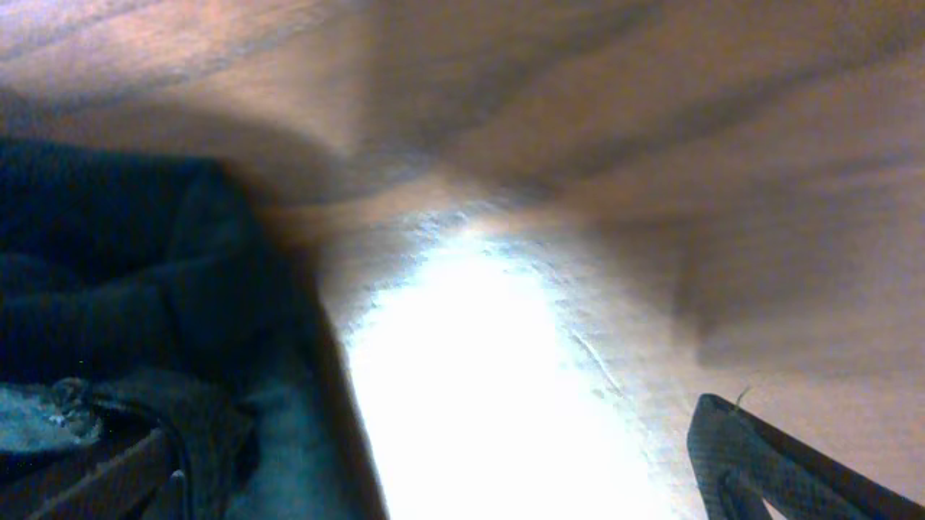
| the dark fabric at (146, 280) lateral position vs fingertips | Left by 7.5 centimetres |
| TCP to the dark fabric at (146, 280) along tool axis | 2.7 centimetres |
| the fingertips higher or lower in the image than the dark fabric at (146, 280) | Lower |
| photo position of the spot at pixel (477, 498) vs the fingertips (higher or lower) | Lower |
